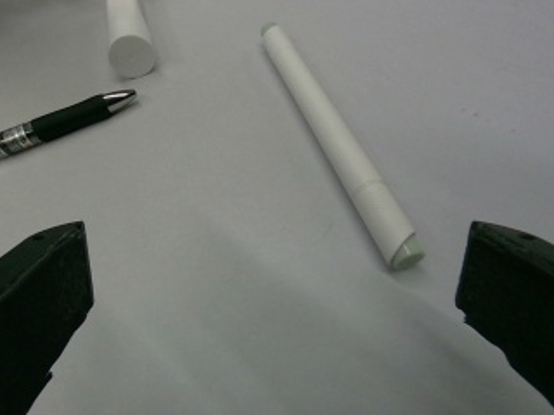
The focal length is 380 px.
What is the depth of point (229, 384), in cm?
11.3
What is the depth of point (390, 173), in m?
0.146
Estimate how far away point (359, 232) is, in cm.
13.4
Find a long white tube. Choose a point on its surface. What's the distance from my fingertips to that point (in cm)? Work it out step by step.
Where the fingertips would meet: at (268, 229), depth ≈ 11.2 cm
Long white tube: at (343, 146), depth ≈ 14.4 cm
Ahead = object depth - fingertip depth = 14.4 - 11.2 = 3.2 cm
Right of the fingertips ≈ 3.1 cm
Down from the fingertips ≈ -3.0 cm
Total distance = √(ahead² + right² + down²) = √(3.2² + 3.1² + (-3.0)²) = 5.4 cm
